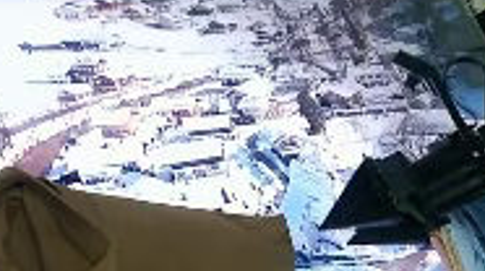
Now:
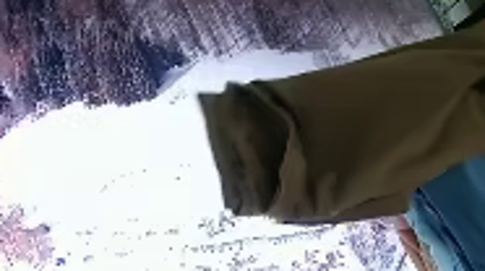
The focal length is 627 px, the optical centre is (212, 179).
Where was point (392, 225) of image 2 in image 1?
hidden
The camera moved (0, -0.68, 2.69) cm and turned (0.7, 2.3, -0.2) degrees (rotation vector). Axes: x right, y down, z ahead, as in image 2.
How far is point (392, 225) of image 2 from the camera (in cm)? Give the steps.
Match in image 1: hidden, so can't triangulate
Depth by eye ≈ 77.4 cm
